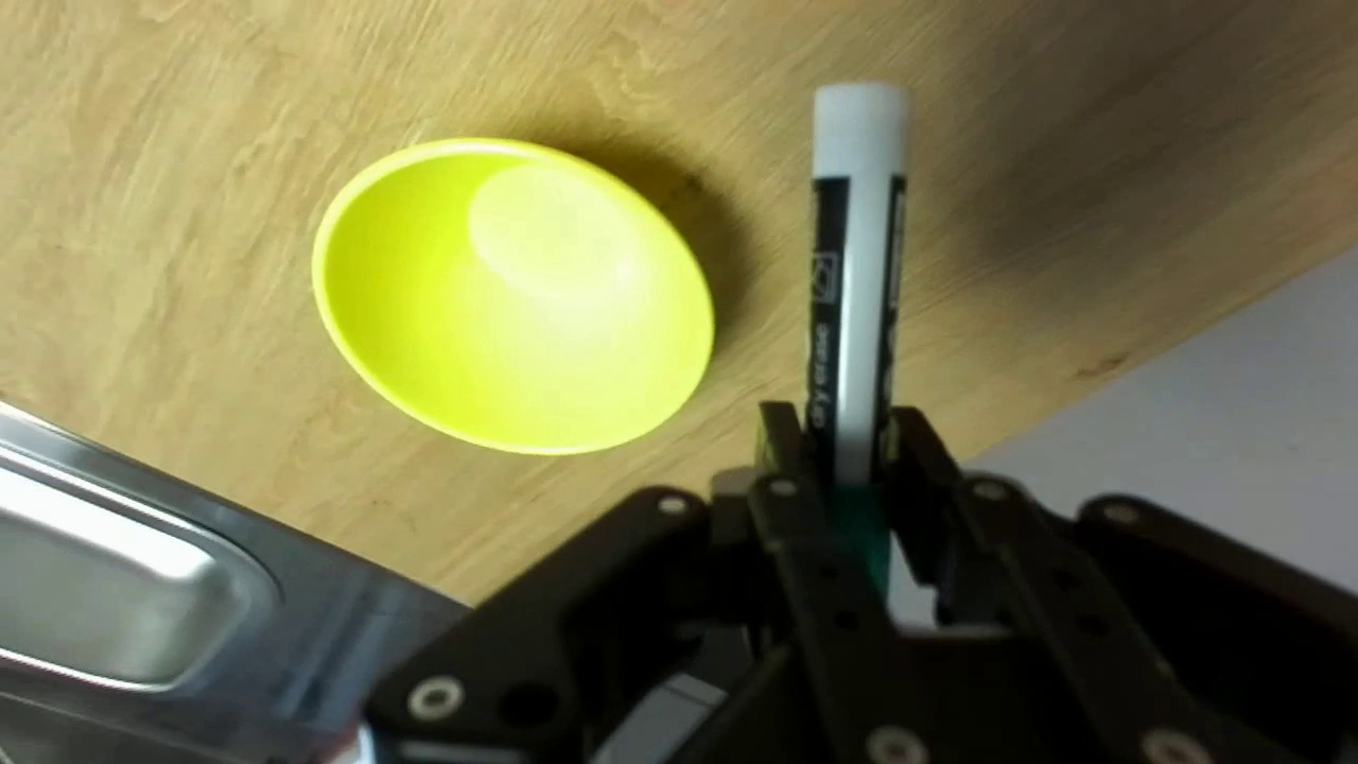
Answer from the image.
- How far is the slim white dry-erase marker seen at (862,265) from where the picture was taken? Answer in a sentence.
- The distance between the lens and the slim white dry-erase marker seen at (862,265) is 140 mm.
- the smooth round yellow bowl seen at (425,295), width
Answer in a sentence.
- The span of the smooth round yellow bowl seen at (425,295) from edge to edge is 166 mm.
- Who's closer to the camera, the stainless steel sink seen at (96,606) or the light wood-grain countertop seen at (158,213)? Answer in a sentence.
- Looking at the stainless steel sink seen at (96,606) and the light wood-grain countertop seen at (158,213), the camera sits closer to the light wood-grain countertop.
- Looking at this photo, what's the depth of the smooth round yellow bowl seen at (425,295)? Answer in a sentence.
- From where the picture was taken, the smooth round yellow bowl seen at (425,295) is about 374 mm away.
